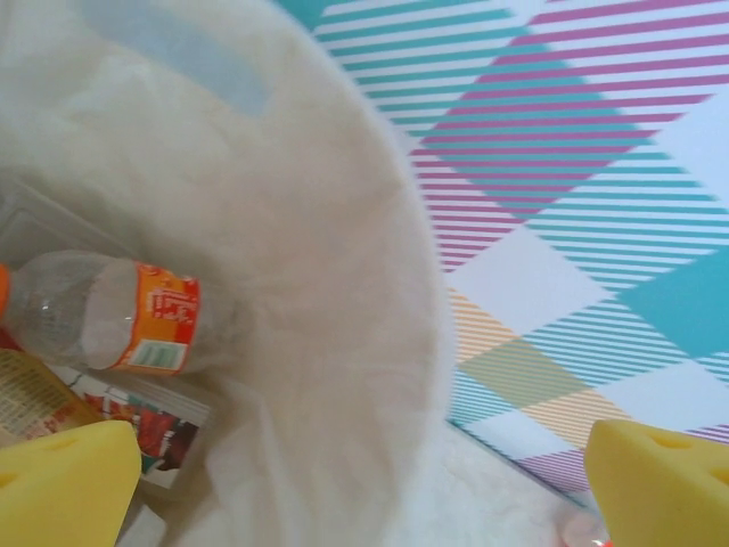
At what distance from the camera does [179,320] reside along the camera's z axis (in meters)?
0.258

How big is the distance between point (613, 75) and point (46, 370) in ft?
1.026

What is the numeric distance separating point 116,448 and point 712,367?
39.6 cm

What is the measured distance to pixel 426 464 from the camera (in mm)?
129

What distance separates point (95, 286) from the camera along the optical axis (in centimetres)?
22.7

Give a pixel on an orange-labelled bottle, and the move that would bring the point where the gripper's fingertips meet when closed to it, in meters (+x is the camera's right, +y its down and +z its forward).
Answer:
[114, 313], offset (-0.126, -0.015, 0.136)

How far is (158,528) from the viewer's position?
21.1 centimetres

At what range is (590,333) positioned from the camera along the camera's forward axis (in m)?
0.347

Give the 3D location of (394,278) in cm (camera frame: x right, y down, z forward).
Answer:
(1.4, 0.1, 17.5)

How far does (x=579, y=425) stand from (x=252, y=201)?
39.3 centimetres

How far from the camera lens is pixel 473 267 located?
0.340 metres

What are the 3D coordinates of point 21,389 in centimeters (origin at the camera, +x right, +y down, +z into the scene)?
(-14.9, 5.1, 19.6)

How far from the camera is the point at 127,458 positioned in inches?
3.52

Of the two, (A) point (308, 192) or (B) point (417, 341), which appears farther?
(A) point (308, 192)

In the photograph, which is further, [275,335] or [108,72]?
[275,335]

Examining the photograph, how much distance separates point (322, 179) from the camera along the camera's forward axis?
0.695 ft

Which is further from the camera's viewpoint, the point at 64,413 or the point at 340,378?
the point at 64,413

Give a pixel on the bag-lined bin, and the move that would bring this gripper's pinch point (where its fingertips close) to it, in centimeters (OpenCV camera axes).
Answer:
(330, 251), offset (-1.4, -4.7, 12.6)

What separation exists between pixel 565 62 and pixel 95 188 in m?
0.272
